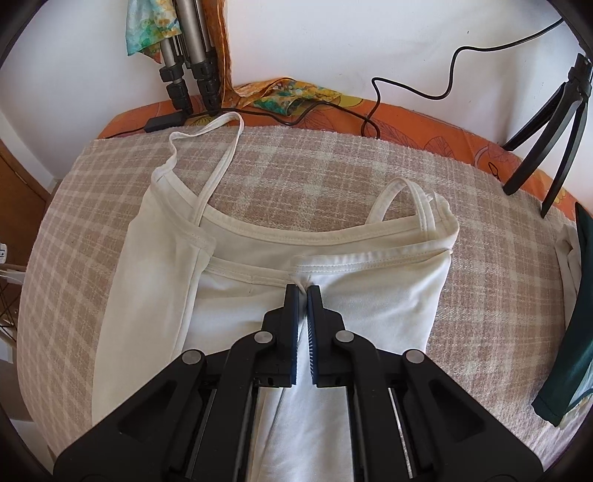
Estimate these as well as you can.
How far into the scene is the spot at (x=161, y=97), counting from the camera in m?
0.280 meters, roughly.

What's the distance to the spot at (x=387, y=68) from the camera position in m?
Roughly 0.188 meters from the viewpoint.

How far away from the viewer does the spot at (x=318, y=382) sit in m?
About 0.062 meters from the camera.

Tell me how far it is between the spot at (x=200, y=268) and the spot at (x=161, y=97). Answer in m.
I'd say 0.337 meters.

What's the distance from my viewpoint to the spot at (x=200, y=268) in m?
It's roughly 0.130 meters from the lens.

